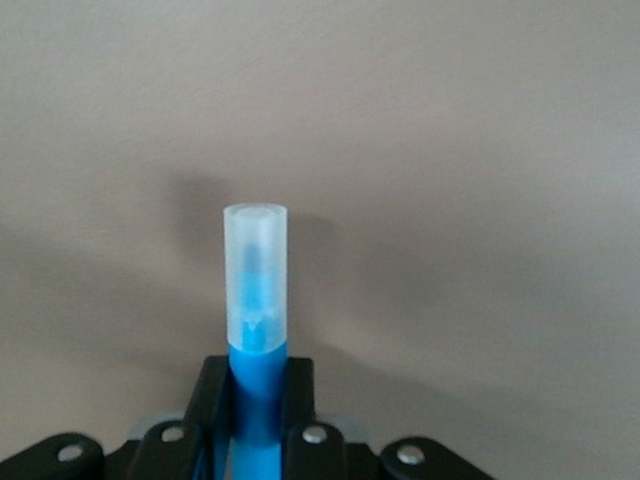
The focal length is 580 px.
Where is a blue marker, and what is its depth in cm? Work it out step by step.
Location: (255, 227)
Endpoints: (231, 371), (283, 371)
Span in the image = 283 - 231 = 52 px
Real span: about 1.3 cm
Depth = focal length * real span / span in the image = 580 * 1.3 / 52 = 14.5 cm
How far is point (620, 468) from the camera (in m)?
0.183
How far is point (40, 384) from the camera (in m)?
0.184
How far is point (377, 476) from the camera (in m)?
0.111
